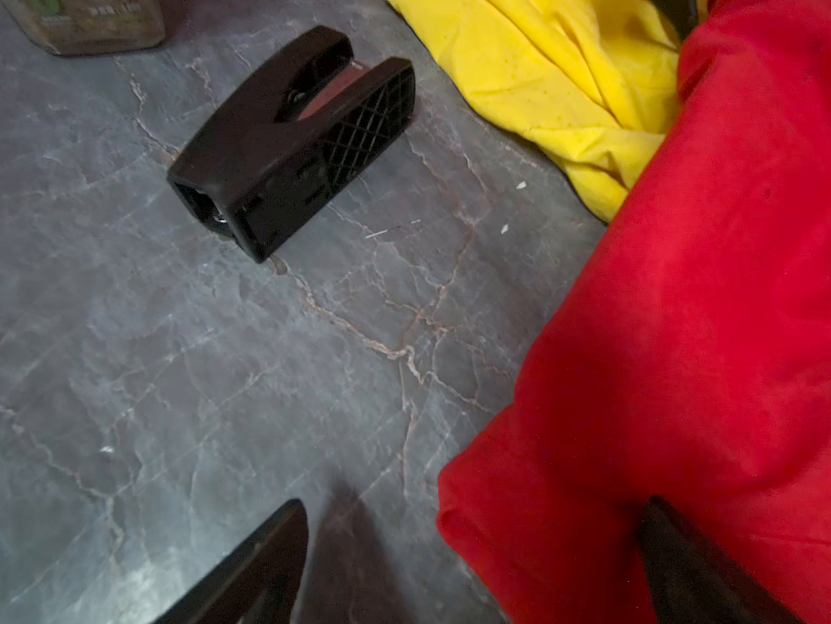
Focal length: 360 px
in-hand camera vertical offset from the gripper axis to the black stapler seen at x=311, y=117: 3 inches up
forward reach from the fingertips to the black stapler: 4 inches
